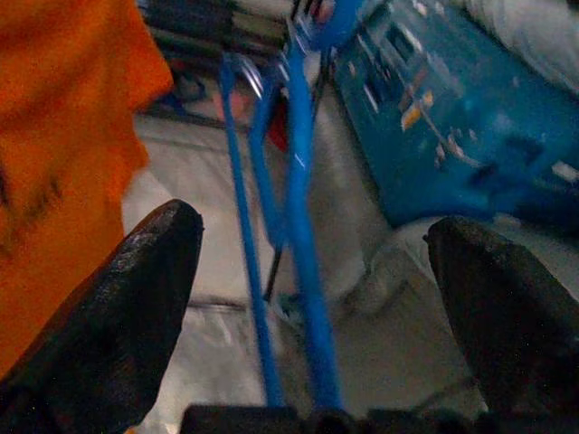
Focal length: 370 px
| farther from viewpoint pixel (433, 35) vs pixel (148, 223) | pixel (433, 35) |
| depth reading for pixel (93, 297) (meters) | 0.062 |
| distance to pixel (502, 175) minus distance to pixel (96, 284) (meters) | 0.446 |
| distance camera to pixel (412, 129) (meters) | 0.580 |
